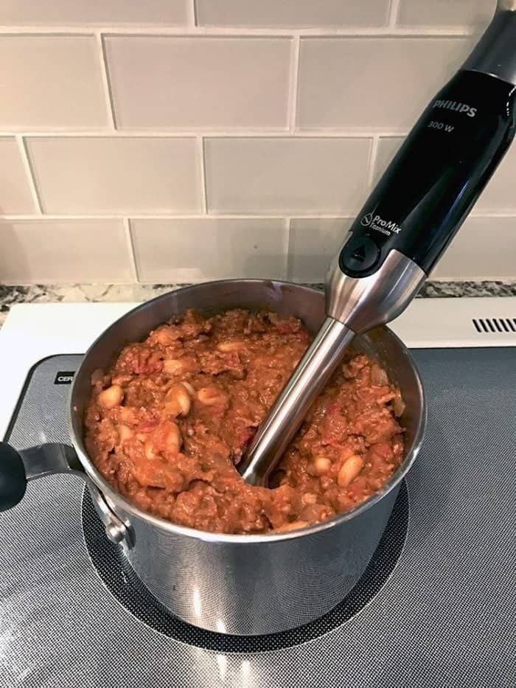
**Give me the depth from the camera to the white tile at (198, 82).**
I'd say 711 millimetres.

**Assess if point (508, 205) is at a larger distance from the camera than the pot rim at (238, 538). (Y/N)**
Y

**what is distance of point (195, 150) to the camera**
749 millimetres or so.

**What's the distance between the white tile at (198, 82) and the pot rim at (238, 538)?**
352 millimetres or so.

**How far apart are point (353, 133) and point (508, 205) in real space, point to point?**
They're about 153 millimetres apart.

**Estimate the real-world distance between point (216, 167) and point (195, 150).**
Estimated: 21 millimetres.

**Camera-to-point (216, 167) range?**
It's about 759 millimetres away.

